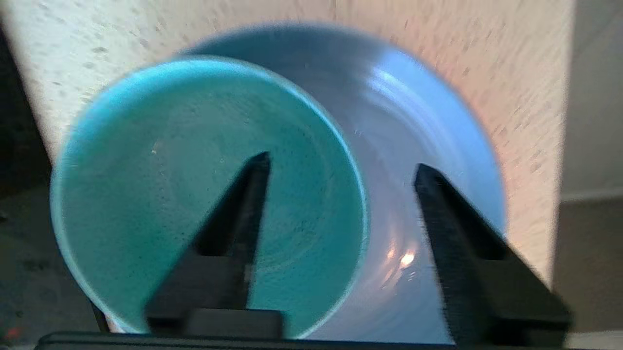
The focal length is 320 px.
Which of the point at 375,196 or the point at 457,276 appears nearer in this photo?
the point at 457,276

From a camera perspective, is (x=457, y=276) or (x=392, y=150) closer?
(x=457, y=276)

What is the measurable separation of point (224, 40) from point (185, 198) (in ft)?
0.276

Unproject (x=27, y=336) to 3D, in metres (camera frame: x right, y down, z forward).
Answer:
(-0.187, 0.102, 0.204)

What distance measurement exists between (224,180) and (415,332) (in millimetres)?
155

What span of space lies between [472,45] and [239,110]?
0.124m

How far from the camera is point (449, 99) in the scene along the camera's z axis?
15.5 centimetres

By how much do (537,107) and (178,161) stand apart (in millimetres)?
195

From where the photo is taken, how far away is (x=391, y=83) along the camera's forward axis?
0.157 m

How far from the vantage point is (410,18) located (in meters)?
0.158

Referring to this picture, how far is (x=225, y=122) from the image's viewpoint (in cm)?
16.1

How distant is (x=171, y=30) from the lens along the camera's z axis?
0.157 m

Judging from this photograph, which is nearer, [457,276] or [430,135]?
[457,276]

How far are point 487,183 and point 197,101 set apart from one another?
153 millimetres

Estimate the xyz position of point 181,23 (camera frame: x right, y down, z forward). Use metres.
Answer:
(-0.066, -0.079, 0.157)

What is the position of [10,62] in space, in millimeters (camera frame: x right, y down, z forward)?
(-157, -61, 162)

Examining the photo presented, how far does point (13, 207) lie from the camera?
184 mm

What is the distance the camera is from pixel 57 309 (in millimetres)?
200

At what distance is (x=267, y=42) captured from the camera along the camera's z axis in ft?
0.492

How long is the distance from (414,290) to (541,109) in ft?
0.415

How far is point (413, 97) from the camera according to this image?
0.157 meters
